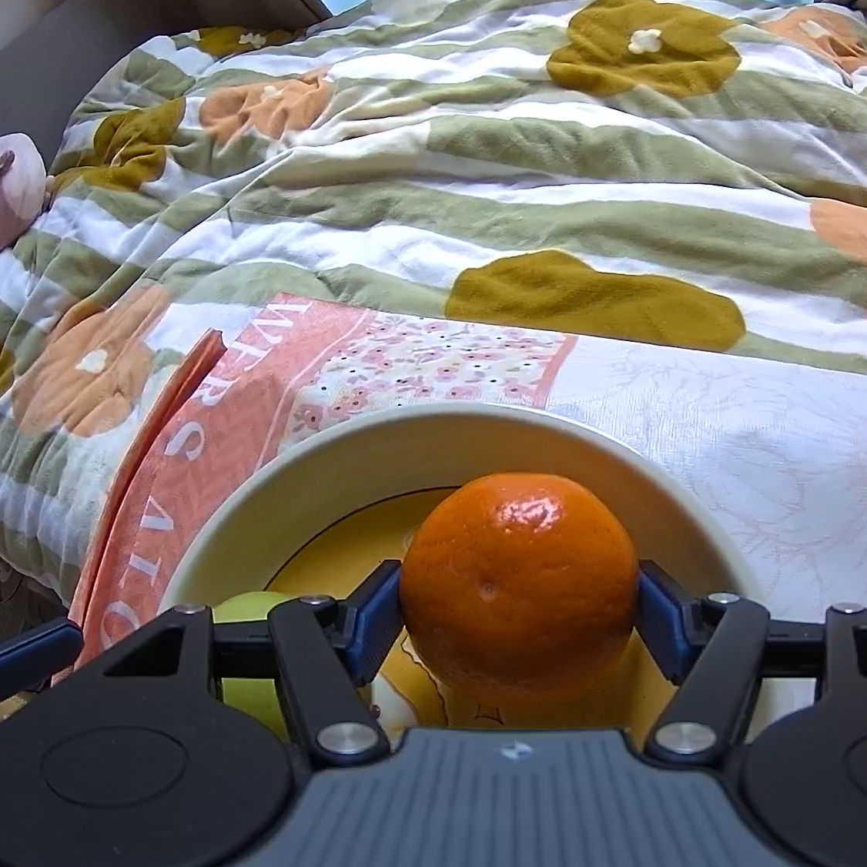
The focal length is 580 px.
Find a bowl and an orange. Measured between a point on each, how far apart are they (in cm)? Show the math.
Bowl: at (311, 499), depth ≈ 19.2 cm
Orange: at (520, 572), depth ≈ 11.4 cm
Offset in the image plane ≈ 7.2 cm
Depth offset = 19.2 - 11.4 = 7.8 cm
Distance = √(offset in the image plane² + depth offset²) = √(7.2² + 7.8²) = 10.6 cm
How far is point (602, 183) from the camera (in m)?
0.558
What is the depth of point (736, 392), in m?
0.216
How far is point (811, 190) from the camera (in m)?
0.502
